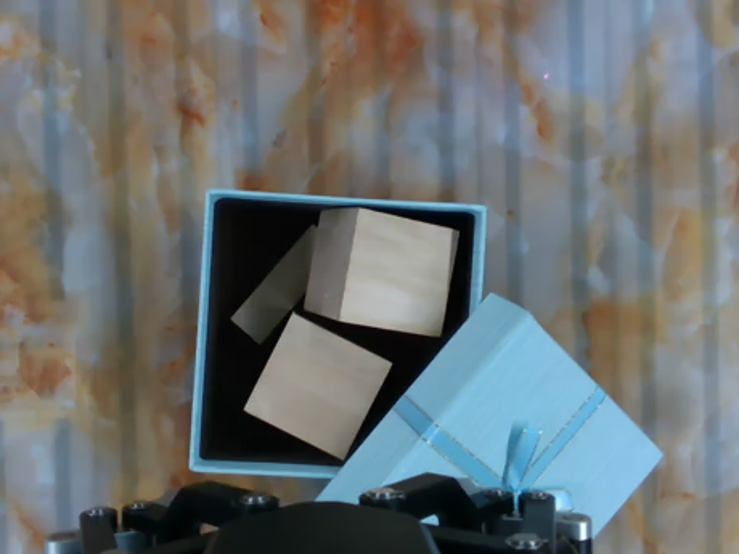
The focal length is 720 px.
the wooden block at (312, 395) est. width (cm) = 5.7
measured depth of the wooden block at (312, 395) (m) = 0.378
